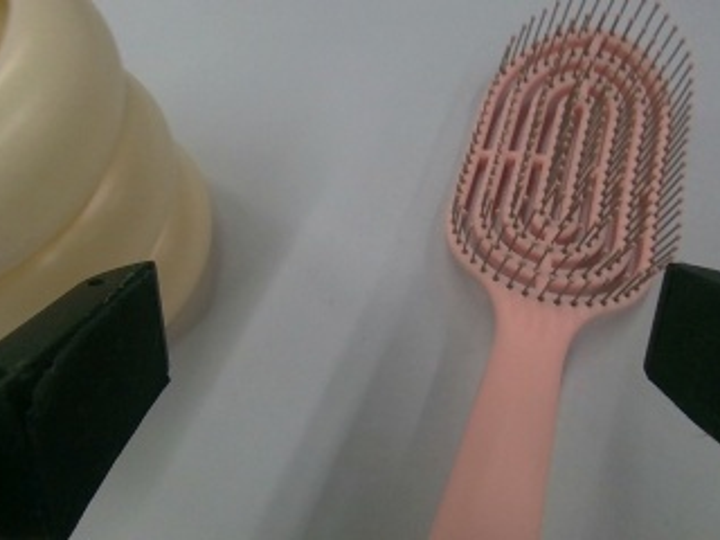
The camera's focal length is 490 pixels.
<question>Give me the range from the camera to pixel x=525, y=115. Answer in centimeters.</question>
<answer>Around 18.9 centimeters</answer>
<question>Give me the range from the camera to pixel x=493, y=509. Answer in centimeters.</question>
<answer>Around 12.2 centimeters</answer>
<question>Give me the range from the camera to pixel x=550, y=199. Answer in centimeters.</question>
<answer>Around 16.9 centimeters</answer>
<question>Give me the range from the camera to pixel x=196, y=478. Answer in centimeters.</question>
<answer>Around 15.8 centimeters</answer>
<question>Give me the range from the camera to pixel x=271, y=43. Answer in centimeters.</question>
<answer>Around 23.6 centimeters</answer>
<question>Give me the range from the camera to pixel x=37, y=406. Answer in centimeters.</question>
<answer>Around 5.8 centimeters</answer>
